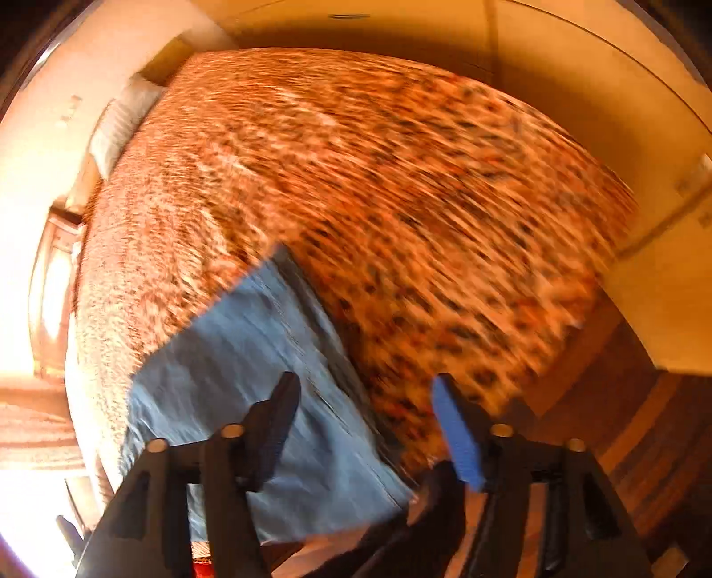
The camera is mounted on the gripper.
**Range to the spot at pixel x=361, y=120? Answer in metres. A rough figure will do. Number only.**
0.22

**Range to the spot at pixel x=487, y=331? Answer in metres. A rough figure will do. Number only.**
0.15

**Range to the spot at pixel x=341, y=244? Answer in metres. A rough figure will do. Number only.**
0.21

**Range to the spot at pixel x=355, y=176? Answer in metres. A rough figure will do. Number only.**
0.22

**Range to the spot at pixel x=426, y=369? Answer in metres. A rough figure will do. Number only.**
0.17

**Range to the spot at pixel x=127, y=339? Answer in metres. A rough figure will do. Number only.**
0.35

